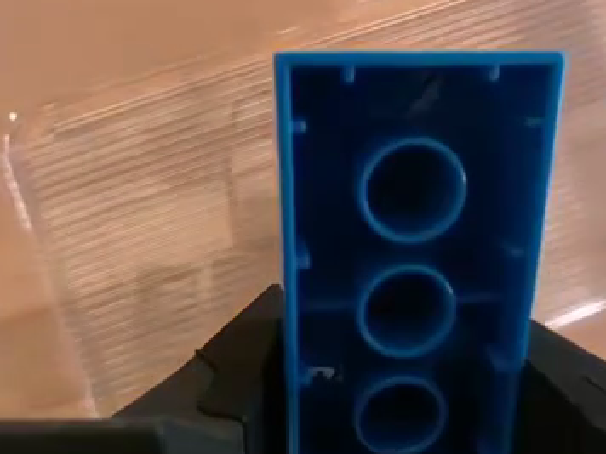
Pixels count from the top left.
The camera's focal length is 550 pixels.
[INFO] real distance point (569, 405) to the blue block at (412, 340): 2 cm
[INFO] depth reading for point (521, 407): 7 cm
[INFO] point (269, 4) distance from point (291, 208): 13 cm
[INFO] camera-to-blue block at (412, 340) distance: 7 cm
